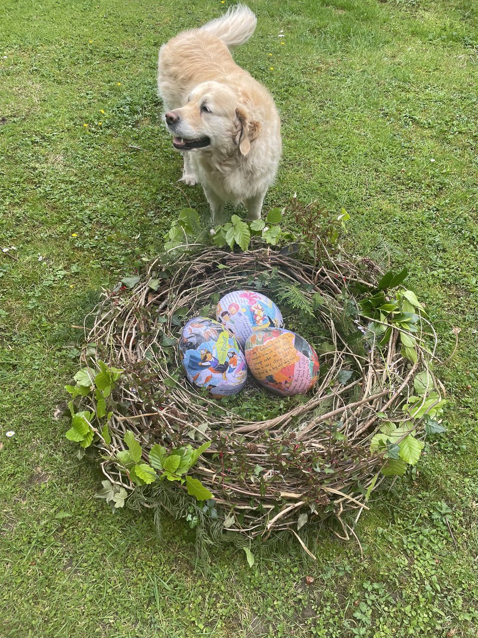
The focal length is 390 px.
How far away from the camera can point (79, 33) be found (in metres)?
5.18

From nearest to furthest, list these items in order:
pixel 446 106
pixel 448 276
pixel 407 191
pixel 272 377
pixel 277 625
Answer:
pixel 277 625, pixel 272 377, pixel 448 276, pixel 407 191, pixel 446 106

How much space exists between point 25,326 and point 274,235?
6.12ft

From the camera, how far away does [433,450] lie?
2311mm

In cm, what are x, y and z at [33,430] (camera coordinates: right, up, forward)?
(-123, -66, 232)

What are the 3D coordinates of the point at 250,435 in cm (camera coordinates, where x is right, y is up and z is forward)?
(6, -62, 208)

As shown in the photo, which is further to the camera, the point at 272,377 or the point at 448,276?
the point at 448,276

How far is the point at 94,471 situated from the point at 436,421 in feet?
6.48

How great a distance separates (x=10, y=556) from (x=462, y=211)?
419 centimetres

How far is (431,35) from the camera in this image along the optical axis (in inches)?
210

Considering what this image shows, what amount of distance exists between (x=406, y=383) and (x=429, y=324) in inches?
20.6

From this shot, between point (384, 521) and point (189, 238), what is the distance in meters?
2.10

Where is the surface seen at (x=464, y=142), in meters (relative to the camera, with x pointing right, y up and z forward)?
(2.41, 1.88, 4.15)

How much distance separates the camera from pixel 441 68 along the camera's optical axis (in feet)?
16.2

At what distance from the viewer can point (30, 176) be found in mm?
3670

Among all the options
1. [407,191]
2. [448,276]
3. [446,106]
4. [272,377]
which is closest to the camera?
[272,377]

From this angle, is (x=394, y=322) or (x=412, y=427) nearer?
(x=412, y=427)

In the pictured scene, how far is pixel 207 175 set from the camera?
9.75ft

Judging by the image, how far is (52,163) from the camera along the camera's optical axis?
379cm

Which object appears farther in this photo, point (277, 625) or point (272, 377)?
point (272, 377)

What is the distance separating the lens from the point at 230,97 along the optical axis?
2539 mm

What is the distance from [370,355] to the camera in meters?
2.29

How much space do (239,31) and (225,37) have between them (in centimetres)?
15
